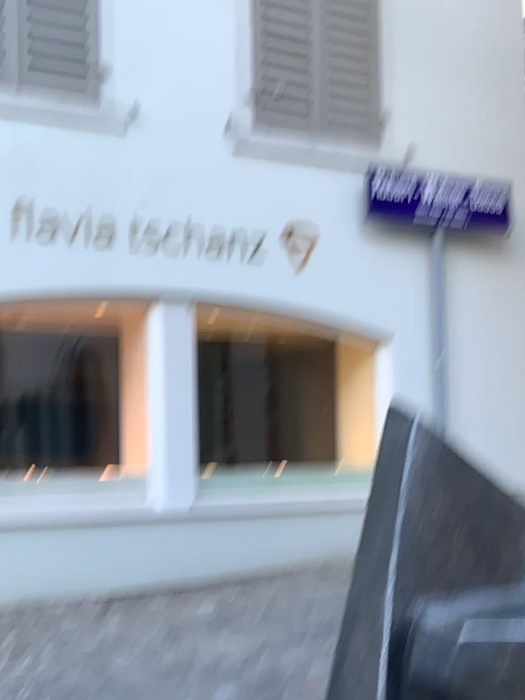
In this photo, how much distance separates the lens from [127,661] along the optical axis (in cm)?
432

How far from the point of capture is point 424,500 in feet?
6.84

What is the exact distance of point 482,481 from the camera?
2.18 m

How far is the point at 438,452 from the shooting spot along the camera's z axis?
7.10 ft
